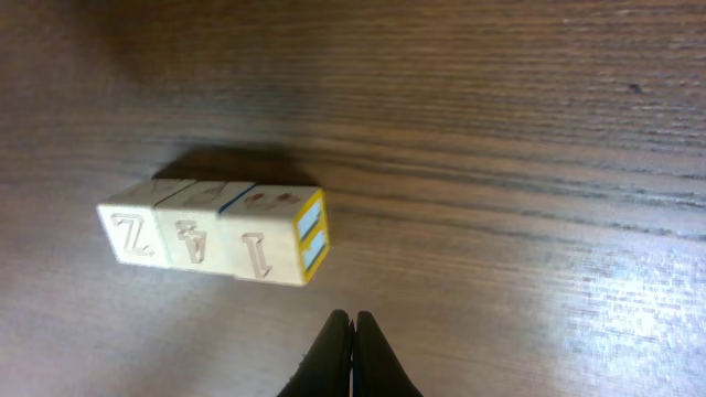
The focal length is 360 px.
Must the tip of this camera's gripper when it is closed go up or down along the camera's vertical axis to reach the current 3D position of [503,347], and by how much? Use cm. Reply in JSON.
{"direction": "down", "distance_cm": 3.1}

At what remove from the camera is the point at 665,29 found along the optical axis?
0.326 feet

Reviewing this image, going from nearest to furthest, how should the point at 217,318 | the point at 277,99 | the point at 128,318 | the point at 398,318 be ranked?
the point at 277,99 → the point at 398,318 → the point at 217,318 → the point at 128,318

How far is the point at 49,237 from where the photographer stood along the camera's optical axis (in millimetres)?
218

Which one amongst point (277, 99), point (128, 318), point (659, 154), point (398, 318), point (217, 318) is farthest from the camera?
point (128, 318)

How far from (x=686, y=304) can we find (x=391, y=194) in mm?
112

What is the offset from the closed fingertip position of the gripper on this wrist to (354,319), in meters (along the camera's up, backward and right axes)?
(-0.024, -0.078, 0.003)

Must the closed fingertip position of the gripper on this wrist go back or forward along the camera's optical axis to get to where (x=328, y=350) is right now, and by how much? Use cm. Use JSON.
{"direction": "back", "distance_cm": 2.5}

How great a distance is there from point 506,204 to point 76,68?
0.195m

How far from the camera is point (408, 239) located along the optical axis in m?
0.148

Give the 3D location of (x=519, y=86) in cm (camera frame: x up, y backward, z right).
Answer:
(3.6, -11.5, 5.5)

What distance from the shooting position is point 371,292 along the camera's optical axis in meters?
0.164

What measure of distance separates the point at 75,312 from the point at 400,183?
0.247 meters

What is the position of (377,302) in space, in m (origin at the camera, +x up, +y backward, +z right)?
(-0.049, -0.165, 0.013)

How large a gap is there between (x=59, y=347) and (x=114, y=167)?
0.186 m

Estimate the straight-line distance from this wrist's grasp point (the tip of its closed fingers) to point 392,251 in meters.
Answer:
0.061

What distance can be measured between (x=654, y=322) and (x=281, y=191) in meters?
0.150

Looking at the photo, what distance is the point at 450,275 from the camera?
14.8 cm

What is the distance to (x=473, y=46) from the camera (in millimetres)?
114

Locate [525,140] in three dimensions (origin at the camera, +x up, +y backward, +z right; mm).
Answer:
(19, -121, 59)

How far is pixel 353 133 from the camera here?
13.7cm

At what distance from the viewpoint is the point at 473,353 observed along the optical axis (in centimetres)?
16.1

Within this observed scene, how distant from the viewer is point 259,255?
0.438 ft

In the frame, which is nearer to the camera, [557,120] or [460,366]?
[557,120]

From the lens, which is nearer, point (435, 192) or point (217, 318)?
point (435, 192)

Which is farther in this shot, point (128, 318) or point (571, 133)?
point (128, 318)

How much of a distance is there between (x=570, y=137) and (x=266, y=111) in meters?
0.110
